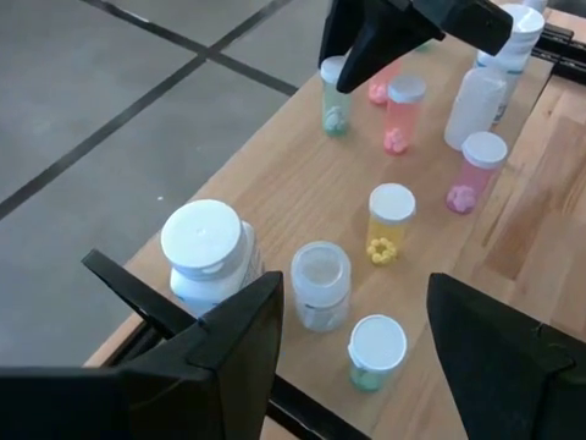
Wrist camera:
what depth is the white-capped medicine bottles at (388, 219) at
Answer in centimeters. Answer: Looks like 21.9 cm.
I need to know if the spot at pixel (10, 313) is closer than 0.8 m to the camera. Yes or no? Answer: no
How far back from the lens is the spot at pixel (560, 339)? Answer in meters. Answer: 0.065 m.
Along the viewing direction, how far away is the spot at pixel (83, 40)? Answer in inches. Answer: Estimated at 87.4 in.
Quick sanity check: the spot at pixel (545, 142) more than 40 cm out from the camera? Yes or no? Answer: yes
